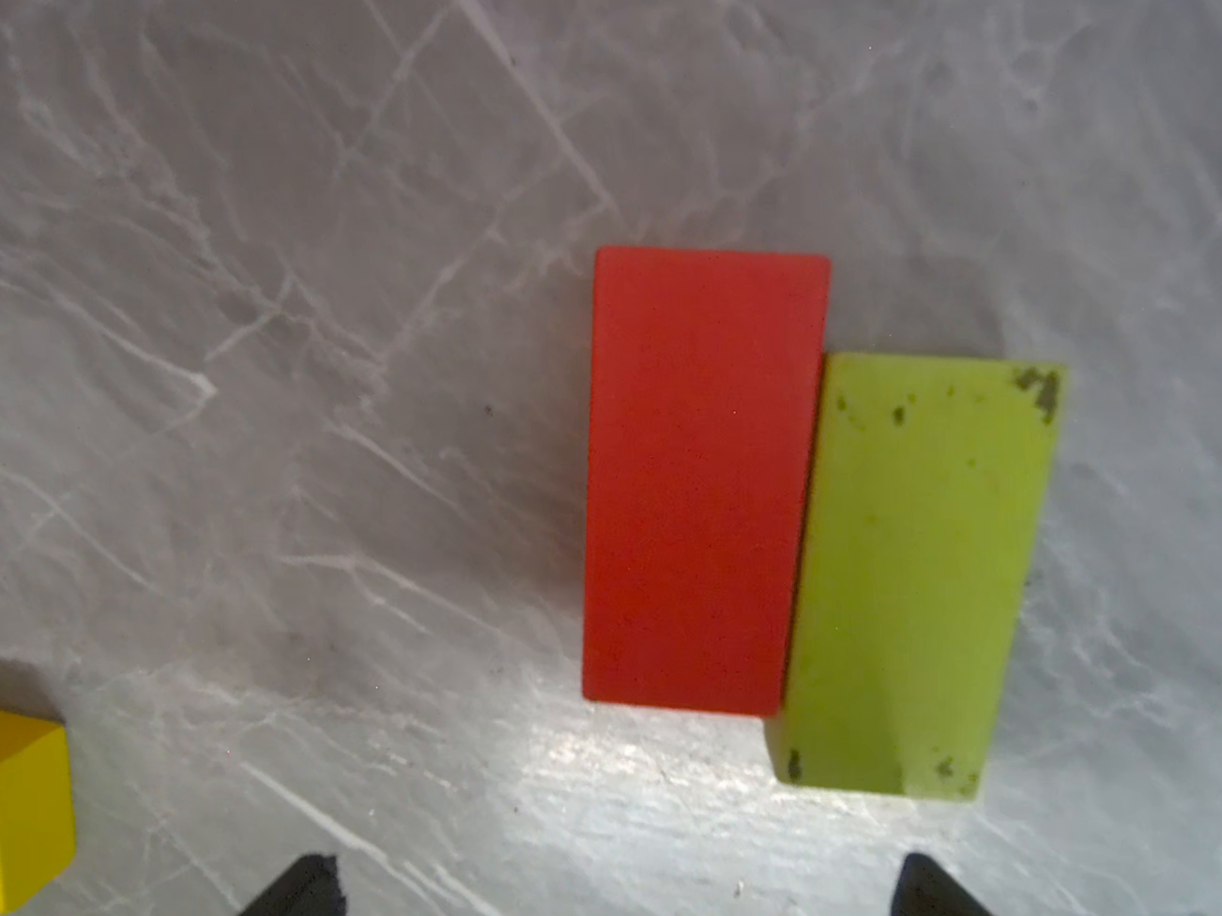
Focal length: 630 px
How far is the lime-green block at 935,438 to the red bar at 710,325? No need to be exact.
32mm
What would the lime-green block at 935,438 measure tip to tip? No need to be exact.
That's around 58mm.
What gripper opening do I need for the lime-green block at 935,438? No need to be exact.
Probably around 30mm.
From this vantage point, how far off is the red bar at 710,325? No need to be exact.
80mm.
